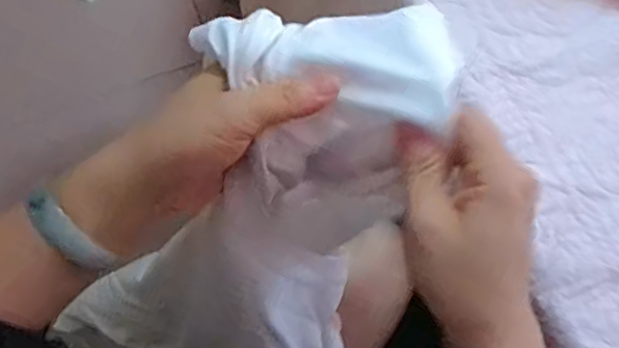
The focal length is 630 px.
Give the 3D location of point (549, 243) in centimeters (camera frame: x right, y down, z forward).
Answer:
(15.9, 4.7, 42.1)

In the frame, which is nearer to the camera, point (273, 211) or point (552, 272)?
point (273, 211)

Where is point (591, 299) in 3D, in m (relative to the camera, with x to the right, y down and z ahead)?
(0.183, 0.082, 0.412)

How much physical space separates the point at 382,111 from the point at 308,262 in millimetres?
123

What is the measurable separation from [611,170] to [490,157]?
0.207m

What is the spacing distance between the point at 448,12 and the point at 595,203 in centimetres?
16.9

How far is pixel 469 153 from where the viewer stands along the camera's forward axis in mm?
281

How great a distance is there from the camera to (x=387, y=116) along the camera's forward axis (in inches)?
11.60

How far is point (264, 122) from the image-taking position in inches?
11.46

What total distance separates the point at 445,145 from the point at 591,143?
0.204 m

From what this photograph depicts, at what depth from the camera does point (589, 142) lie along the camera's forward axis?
1.451 feet

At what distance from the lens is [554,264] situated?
1.369 feet

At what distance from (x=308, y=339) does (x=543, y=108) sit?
8.93 inches

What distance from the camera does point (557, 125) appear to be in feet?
1.455

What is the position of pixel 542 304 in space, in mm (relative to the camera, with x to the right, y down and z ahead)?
(152, 86, 413)

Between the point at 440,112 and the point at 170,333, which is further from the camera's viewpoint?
the point at 170,333

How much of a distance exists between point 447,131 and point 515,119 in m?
0.176

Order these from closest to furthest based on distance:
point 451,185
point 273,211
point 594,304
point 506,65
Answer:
point 451,185
point 273,211
point 594,304
point 506,65

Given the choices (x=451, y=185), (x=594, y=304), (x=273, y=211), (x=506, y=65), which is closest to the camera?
(x=451, y=185)

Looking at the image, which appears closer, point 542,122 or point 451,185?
point 451,185

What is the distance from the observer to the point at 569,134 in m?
0.443

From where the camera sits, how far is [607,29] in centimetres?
46.4

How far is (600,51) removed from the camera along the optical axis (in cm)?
46.1
